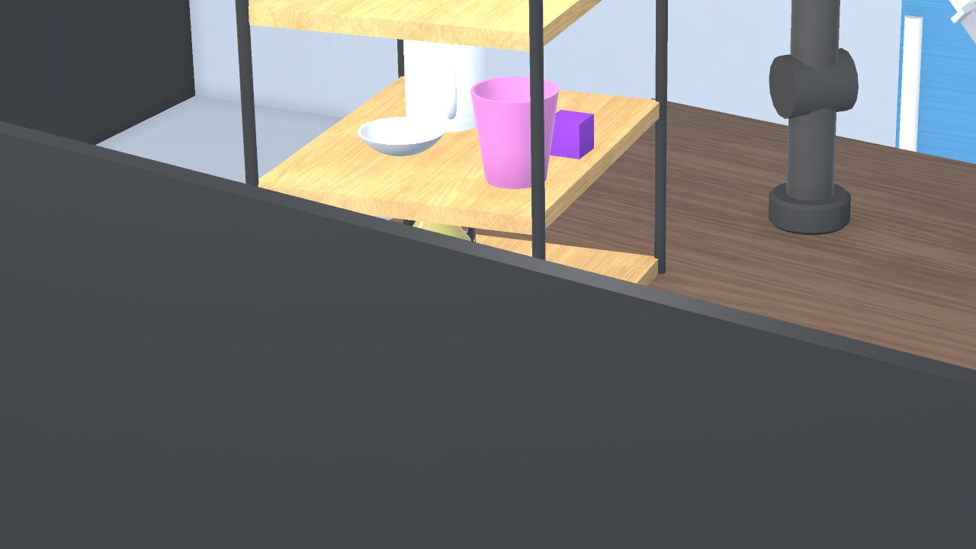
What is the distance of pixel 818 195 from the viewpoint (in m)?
2.781

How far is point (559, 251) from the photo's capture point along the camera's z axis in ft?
8.866

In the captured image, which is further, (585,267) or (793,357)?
(585,267)

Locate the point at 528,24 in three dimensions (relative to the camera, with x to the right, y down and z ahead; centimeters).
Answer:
(3.6, -22.6, 226.1)

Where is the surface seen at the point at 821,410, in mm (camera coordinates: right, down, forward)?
(208, 85, 1560)

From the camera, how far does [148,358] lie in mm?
1935

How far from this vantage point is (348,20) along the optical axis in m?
2.298

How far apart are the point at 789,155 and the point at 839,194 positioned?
7.4cm

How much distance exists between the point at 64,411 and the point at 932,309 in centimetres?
97.7

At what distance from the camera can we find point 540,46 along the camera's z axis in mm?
2232

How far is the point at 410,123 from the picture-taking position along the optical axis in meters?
2.513

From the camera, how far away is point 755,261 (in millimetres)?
2710

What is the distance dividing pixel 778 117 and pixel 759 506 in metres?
3.850

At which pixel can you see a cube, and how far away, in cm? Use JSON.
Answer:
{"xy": [573, 134], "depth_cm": 244.1}

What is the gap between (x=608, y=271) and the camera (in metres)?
2.644

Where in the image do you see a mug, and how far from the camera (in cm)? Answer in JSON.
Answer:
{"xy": [443, 81], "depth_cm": 251.1}

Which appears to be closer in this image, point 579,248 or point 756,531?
point 756,531

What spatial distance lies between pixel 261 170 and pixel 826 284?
3102mm

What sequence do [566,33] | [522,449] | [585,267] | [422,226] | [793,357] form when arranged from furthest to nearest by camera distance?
1. [566,33]
2. [585,267]
3. [422,226]
4. [522,449]
5. [793,357]
